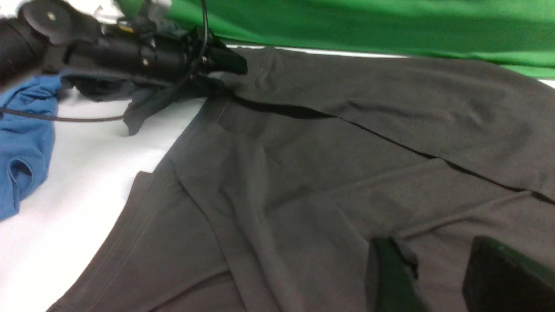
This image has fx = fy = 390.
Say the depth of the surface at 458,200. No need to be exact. 16in
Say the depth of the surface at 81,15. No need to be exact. 16in
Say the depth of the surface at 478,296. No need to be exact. 4in
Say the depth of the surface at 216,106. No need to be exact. 23in
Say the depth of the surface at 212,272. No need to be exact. 17in
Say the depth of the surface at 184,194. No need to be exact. 20in
